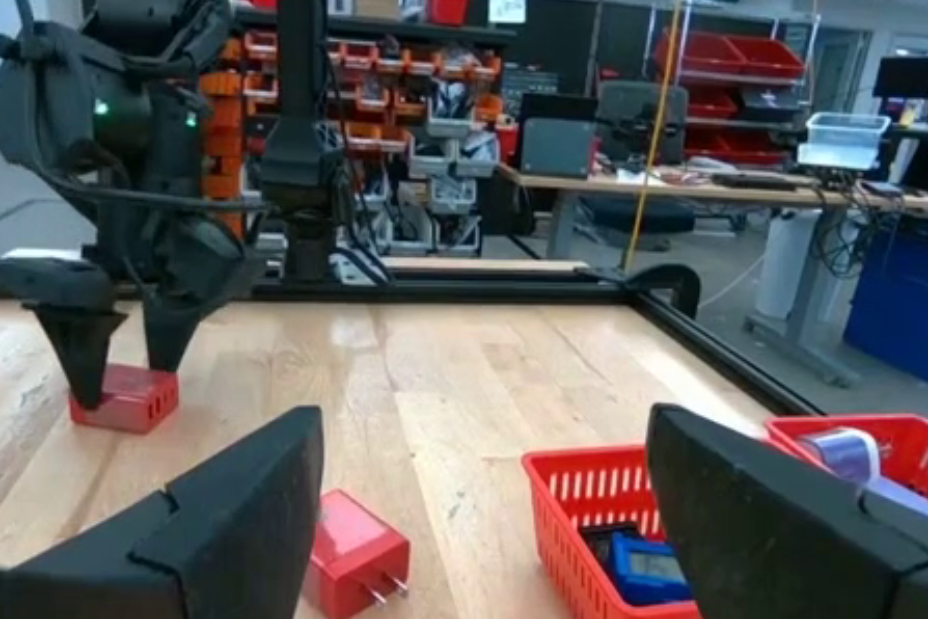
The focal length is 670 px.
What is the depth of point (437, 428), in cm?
48.3
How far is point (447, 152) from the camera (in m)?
2.298
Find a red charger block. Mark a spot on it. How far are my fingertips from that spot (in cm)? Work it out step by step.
Where the fingertips would meet: at (483, 430), depth ≈ 10.9 cm
Red charger block: at (358, 572), depth ≈ 30.6 cm
Forward = object depth - fingertip depth = 30.6 - 10.9 = 19.7 cm
Right of the fingertips ≈ -3.8 cm
Down from the fingertips ≈ 9.9 cm
Distance = √(forward² + right² + down²) = √(19.7² + (-3.8)² + 9.9²) = 22.4 cm
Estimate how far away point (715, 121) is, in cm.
350.1
